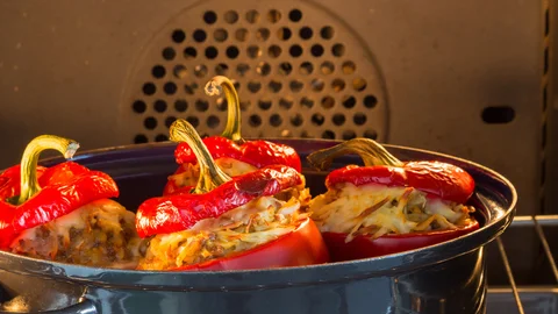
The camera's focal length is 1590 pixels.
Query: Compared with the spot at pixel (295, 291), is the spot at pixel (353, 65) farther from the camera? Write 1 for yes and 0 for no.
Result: 1
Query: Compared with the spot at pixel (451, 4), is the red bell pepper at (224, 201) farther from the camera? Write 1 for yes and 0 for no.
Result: 0
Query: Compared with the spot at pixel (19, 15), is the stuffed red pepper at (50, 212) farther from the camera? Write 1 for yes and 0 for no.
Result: 0
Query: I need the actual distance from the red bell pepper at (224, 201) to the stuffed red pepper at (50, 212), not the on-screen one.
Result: Close to 8.8 cm.
